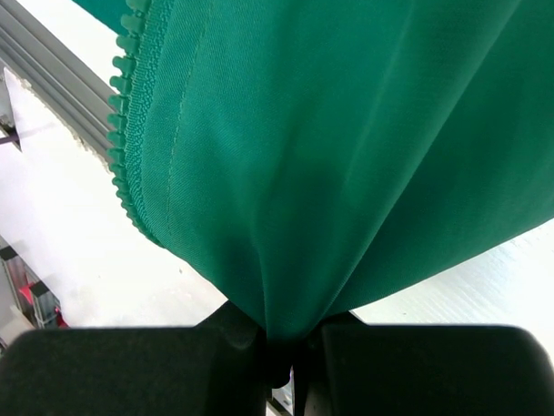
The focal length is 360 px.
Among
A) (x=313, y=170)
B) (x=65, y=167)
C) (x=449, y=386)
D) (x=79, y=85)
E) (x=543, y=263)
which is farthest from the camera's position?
(x=65, y=167)

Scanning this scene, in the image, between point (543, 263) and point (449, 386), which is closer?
point (449, 386)

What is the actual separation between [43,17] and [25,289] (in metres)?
0.69

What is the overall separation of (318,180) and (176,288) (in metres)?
0.33

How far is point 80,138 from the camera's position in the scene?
0.36m

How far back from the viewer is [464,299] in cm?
19.3

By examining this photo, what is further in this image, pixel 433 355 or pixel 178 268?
pixel 178 268

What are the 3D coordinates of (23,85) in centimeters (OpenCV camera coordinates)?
(-26.7, -12.9, 38.3)

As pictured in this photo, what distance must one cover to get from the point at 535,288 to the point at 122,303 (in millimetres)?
500

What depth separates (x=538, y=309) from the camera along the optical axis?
170mm

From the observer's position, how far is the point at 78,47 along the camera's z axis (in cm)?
30.0

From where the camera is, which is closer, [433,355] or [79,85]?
[433,355]

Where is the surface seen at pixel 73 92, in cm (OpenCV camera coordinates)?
(-19.1, -10.8, 33.9)

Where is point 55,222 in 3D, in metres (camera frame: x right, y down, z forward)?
(-0.322, 0.021, 0.525)

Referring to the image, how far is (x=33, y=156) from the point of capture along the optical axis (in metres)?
0.46

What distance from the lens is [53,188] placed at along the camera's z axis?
468mm

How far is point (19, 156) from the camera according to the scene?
1.590 feet

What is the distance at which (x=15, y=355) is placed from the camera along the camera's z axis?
3.6 centimetres

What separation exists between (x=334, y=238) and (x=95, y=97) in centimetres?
31.0

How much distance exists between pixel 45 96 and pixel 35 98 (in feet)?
0.05

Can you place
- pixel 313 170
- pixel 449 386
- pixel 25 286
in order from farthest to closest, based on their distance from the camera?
pixel 25 286 > pixel 313 170 > pixel 449 386

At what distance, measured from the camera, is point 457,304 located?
197 mm

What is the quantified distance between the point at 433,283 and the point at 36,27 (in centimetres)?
38.7
